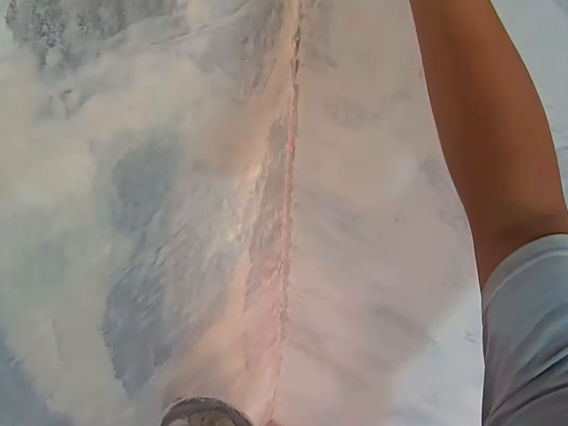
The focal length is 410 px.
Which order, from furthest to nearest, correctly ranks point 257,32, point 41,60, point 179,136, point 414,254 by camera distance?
1. point 414,254
2. point 257,32
3. point 179,136
4. point 41,60

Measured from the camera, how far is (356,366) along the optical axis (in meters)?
0.844

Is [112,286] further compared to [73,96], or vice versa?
[112,286]

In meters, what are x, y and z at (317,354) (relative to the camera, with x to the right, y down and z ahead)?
(0.081, 0.328, 0.907)

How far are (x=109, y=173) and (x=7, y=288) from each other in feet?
0.431

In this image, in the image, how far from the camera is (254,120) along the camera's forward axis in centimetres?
49.4

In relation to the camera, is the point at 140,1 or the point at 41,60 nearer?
the point at 41,60

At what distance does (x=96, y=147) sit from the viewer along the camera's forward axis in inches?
11.72

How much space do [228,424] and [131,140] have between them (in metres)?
0.505

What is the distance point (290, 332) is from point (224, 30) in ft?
2.366

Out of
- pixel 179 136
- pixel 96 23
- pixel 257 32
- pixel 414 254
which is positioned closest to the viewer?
pixel 96 23

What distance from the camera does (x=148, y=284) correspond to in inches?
17.69

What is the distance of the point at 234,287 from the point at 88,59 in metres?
0.463

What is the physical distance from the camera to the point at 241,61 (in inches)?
16.54

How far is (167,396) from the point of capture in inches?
23.94

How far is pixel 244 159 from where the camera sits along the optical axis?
20.13 inches

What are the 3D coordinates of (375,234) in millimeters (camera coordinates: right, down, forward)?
(139, 33, 609)

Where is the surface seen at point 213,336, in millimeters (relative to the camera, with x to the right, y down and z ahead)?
(-115, 209, 662)

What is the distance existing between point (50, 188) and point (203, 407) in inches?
18.49

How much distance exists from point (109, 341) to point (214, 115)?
28.1cm

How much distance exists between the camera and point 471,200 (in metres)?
0.301

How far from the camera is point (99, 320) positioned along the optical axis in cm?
39.1
